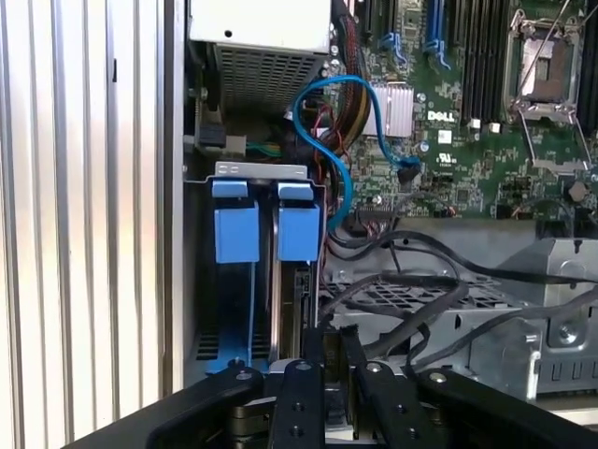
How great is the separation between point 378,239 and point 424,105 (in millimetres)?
128

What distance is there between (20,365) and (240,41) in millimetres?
314

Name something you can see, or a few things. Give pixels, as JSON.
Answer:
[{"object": "cage", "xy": [192, 282]}]

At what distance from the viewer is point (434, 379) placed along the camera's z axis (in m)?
0.107

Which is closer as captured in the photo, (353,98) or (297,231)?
(297,231)

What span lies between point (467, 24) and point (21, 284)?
441 millimetres

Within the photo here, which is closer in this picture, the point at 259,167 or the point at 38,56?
the point at 259,167

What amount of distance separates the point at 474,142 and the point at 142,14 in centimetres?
31.1

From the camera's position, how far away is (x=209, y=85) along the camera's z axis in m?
0.196

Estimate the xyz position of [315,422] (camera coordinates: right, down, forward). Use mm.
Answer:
(4, 45, 85)

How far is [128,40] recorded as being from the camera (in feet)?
0.980

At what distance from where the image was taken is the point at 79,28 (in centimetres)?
29.0

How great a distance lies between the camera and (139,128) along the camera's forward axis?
0.306 m

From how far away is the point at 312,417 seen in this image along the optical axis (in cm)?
8.7

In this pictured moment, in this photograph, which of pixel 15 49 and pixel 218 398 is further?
pixel 15 49

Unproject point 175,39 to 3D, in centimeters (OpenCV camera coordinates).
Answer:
(-5.1, -7.8, 15.2)

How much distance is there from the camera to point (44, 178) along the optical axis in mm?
293

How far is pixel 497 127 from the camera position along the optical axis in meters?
0.327
